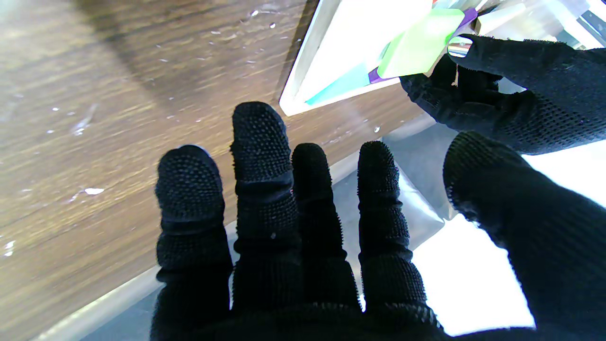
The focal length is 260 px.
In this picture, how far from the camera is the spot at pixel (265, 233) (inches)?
3.1 in
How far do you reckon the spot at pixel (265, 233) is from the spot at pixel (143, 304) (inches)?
16.5 in
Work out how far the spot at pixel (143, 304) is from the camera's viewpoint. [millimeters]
378 mm
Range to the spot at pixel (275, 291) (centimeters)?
7.6 cm
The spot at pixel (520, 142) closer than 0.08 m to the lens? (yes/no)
No
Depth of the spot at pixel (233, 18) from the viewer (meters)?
0.100 m
